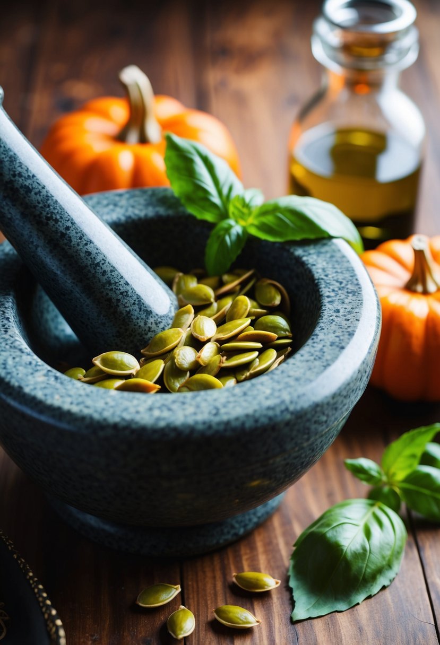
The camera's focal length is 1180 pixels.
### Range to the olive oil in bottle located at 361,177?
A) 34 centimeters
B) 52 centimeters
B

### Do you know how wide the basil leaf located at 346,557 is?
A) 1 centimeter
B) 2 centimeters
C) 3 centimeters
C

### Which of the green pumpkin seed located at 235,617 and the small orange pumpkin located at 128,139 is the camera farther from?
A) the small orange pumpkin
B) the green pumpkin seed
A

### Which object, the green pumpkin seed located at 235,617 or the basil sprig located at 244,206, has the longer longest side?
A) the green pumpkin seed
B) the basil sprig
B

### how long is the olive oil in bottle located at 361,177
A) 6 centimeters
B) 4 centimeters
A

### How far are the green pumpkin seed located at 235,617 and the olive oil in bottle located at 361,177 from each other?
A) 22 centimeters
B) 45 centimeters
A

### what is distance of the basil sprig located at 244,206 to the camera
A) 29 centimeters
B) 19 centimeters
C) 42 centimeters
C

